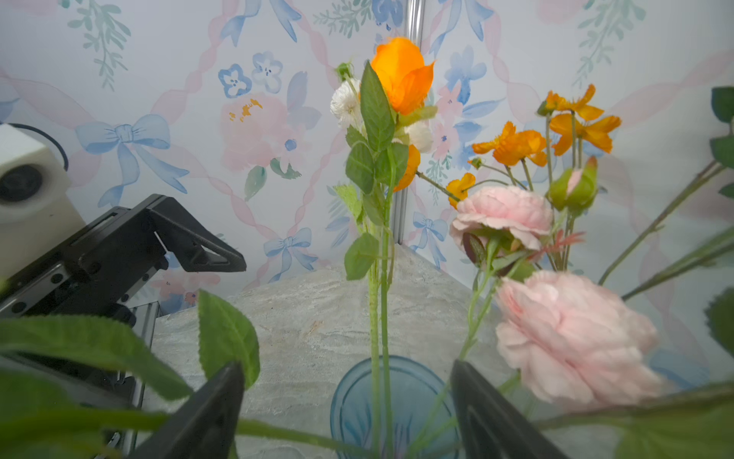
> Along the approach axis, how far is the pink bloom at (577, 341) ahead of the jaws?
2.3 cm
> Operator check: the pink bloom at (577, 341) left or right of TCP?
Right
